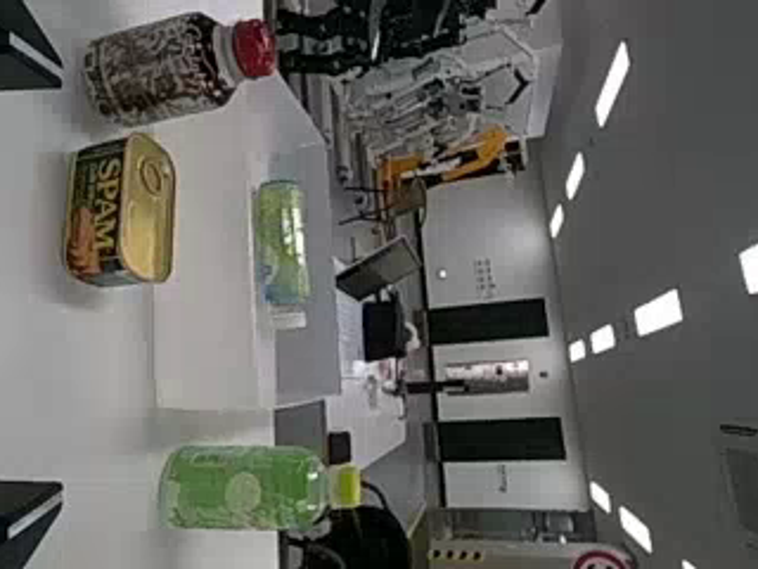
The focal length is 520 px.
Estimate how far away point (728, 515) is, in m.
3.752
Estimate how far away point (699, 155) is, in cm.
373.3
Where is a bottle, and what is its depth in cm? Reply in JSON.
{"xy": [166, 69], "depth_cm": 33.4}
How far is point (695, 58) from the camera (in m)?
3.721
